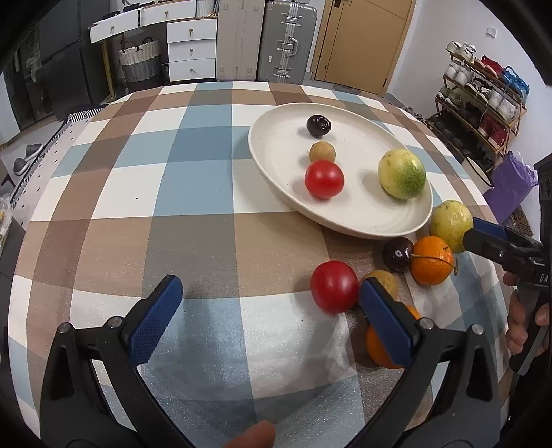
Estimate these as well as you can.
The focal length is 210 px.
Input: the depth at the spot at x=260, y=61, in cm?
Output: 133.6
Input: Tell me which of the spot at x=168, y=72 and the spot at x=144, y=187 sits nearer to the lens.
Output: spot at x=144, y=187
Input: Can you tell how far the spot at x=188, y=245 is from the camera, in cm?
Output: 16.3
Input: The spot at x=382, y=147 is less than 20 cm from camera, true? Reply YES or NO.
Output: NO.
